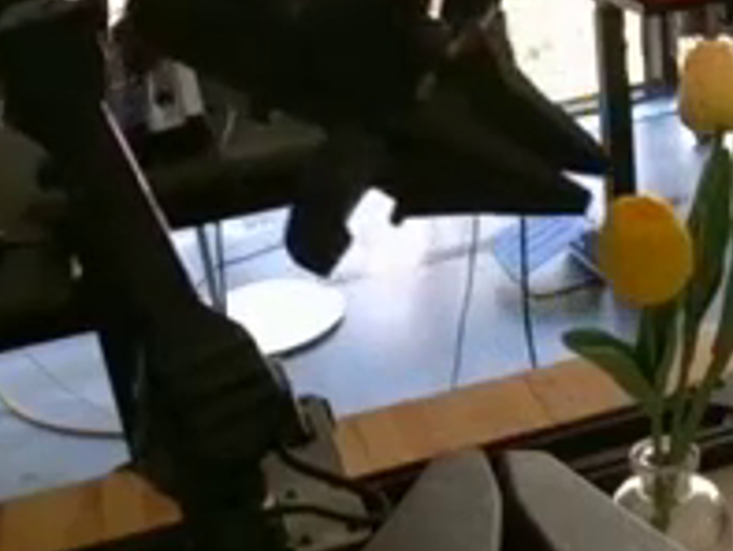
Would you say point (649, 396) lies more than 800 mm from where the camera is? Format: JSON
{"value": false}
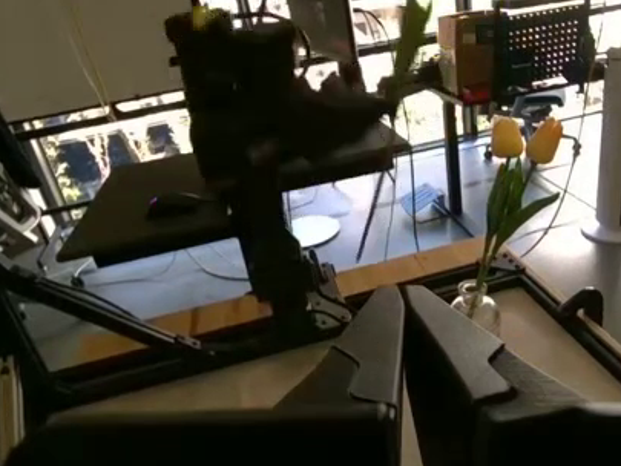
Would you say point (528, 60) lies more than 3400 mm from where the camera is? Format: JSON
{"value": false}
